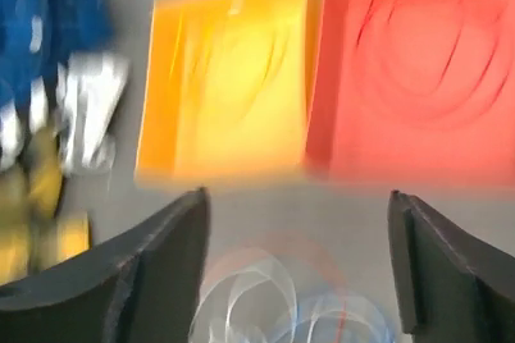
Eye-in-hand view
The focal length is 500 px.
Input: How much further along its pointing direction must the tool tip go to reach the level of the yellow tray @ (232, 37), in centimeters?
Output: Something like 36.6 centimeters.
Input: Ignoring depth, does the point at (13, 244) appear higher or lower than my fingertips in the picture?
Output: The point at (13, 244) is lower in the picture.
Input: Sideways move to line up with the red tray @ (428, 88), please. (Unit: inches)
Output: Close to 4.2 inches to the right.
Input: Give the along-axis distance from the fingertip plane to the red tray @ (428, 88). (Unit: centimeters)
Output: Still 24.4 centimeters.
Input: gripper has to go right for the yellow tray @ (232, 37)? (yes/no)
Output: No
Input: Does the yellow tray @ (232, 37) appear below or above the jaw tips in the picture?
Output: In the picture, the yellow tray @ (232, 37) is above the jaw tips.
